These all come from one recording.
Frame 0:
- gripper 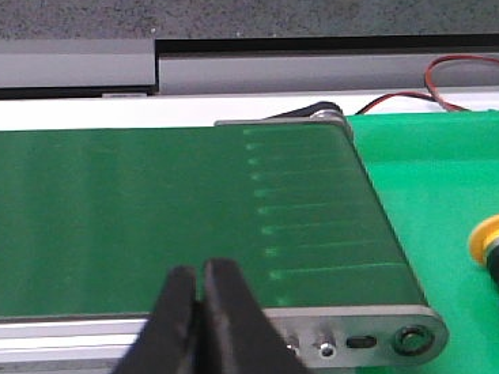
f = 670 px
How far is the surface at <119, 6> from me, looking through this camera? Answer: Along the camera's viewing axis, the surface at <119, 6> is 0.514 meters out.
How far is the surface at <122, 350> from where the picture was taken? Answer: The estimated depth of the surface at <122, 350> from the camera is 0.263 meters.
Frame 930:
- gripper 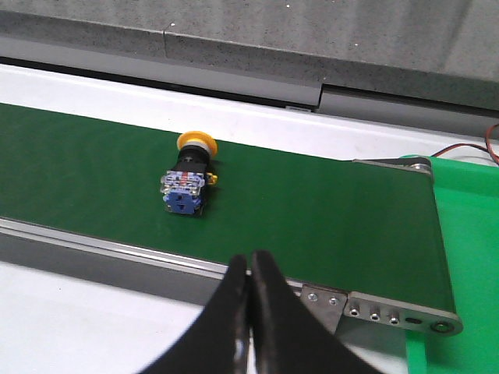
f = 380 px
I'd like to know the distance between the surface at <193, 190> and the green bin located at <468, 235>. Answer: The real-world distance between the surface at <193, 190> and the green bin located at <468, 235> is approximately 0.303 meters.
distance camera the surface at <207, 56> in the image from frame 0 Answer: Relative to the camera, the surface at <207, 56> in the image from frame 0 sits at a depth of 0.565 meters.
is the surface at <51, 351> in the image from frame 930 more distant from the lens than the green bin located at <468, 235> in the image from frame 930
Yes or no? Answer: no
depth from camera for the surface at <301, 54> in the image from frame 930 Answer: The photo places the surface at <301, 54> in the image from frame 930 at a depth of 0.506 meters.
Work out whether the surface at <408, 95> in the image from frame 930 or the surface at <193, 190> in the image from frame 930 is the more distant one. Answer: For the surface at <408, 95> in the image from frame 930 versus the surface at <193, 190> in the image from frame 930, the deeper object is the surface at <408, 95> in the image from frame 930.
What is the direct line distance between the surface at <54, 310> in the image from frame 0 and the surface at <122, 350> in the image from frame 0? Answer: The vector from the surface at <54, 310> in the image from frame 0 to the surface at <122, 350> in the image from frame 0 has a length of 0.030 meters.
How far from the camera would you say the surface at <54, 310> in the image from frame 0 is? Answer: The surface at <54, 310> in the image from frame 0 appears at a camera distance of 0.261 meters.
